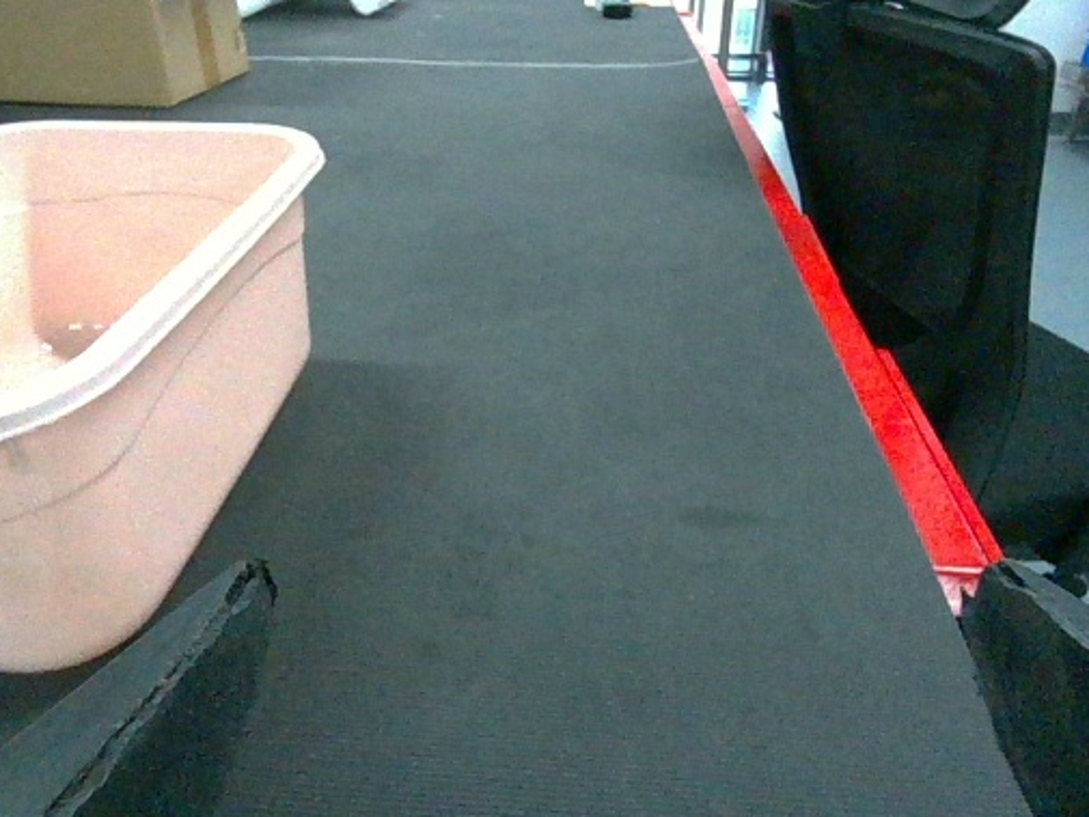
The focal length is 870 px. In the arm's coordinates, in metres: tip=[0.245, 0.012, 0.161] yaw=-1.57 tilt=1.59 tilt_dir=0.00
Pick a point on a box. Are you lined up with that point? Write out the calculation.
Box: at (70, 438)
Where the gripper would land if lowered vertically: below the image
Gap right in the image ≈ -0.167 m
Gap up in the image ≈ 0.163 m
Image right, in the arm's axes = (cos(yaw), sin(yaw)) = (cos(-1.57), sin(-1.57)) = (0.001, -1.000)
Image up, in the arm's axes = (-sin(yaw), cos(yaw)) = (1.000, 0.001)
Move = gap right · image right + gap up · image up = -0.167 · (0.001, -1.000) + 0.163 · (1.000, 0.001) = (0.163, 0.167) m
New position = tip + move = (0.245, 0.012) + (0.163, 0.167) = (0.408, 0.179) m
Distance to move = √(0.163² + 0.167²) = 0.233 m
Lined up (within 0.02 m)? 0.233 ≥ 0.02, so no
